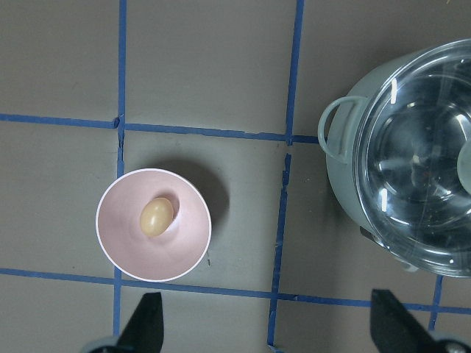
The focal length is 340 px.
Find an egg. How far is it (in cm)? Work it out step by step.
Position in the image: (156, 220)
Endpoints: (156, 198), (156, 235)
Size in the image = 235 - 198 = 37 px
Actual size: about 5.2 cm
Distance = focal length * actual size / size in the image = 340 * 5.2 / 37 = 47.8 cm
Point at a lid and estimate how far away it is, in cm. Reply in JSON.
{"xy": [413, 151], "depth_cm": 44.3}
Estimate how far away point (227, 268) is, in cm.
51.4
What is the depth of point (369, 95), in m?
0.347
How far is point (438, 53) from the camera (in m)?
0.334
